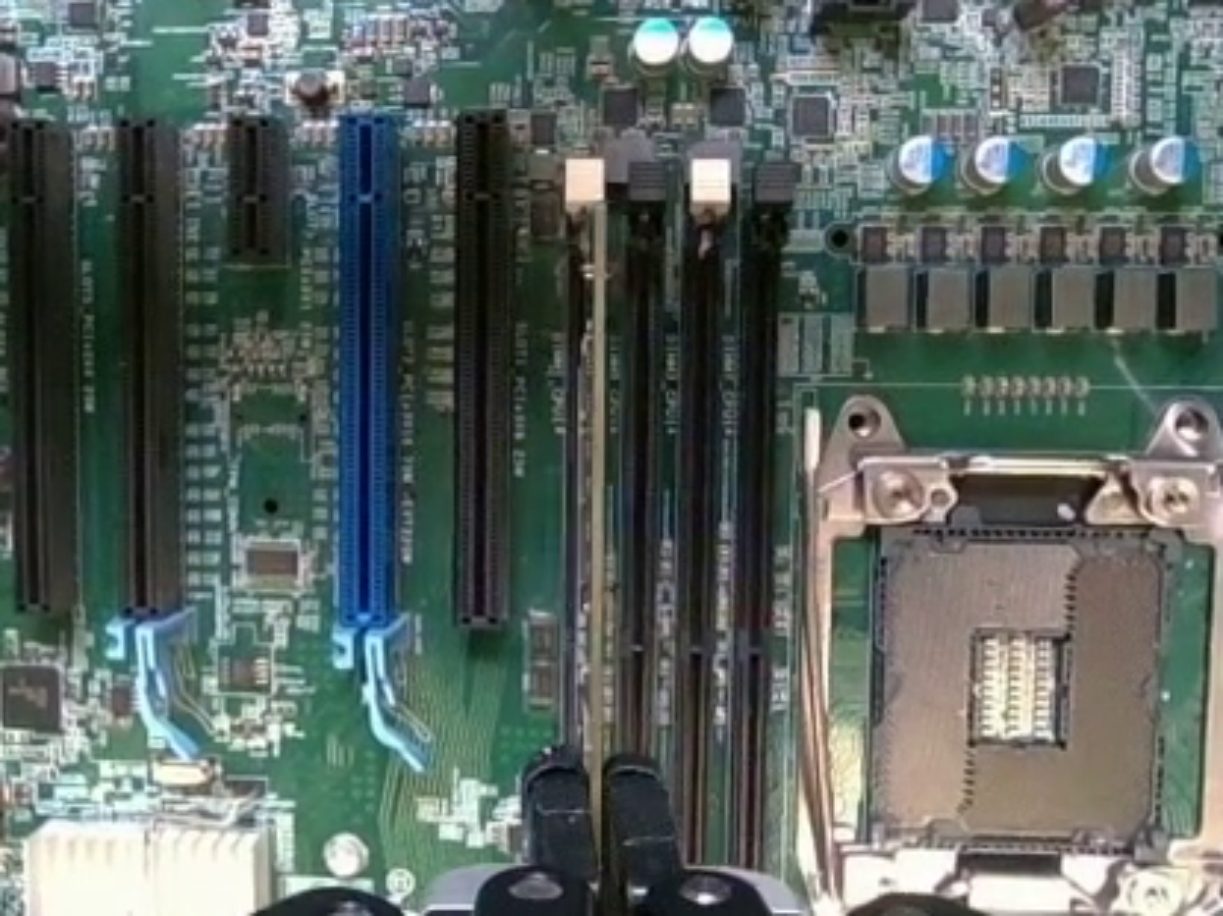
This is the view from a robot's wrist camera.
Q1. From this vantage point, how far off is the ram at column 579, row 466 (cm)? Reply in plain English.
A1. The range from the camera to the ram at column 579, row 466 is 21 centimetres.

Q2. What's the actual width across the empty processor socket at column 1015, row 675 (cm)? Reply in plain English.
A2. The real width of the empty processor socket at column 1015, row 675 is roughly 5 centimetres.

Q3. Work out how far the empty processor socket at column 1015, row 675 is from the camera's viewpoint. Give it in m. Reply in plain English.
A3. The empty processor socket at column 1015, row 675 appears at a camera distance of 0.21 metres.

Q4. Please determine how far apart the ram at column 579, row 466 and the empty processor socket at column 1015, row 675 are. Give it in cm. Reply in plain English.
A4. A string stretched from the ram at column 579, row 466 to the empty processor socket at column 1015, row 675 would measure 9 centimetres.

